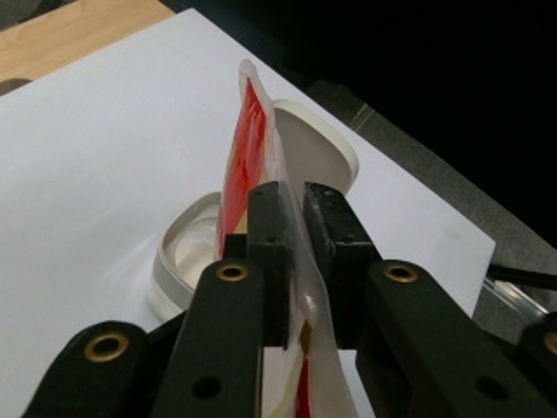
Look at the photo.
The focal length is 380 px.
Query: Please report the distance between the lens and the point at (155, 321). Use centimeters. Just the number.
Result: 29.8
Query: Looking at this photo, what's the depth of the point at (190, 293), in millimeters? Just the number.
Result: 219
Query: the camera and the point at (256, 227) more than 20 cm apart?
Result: No.
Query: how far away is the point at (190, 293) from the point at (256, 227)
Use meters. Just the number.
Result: 0.147
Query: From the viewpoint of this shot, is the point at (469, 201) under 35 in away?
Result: No.
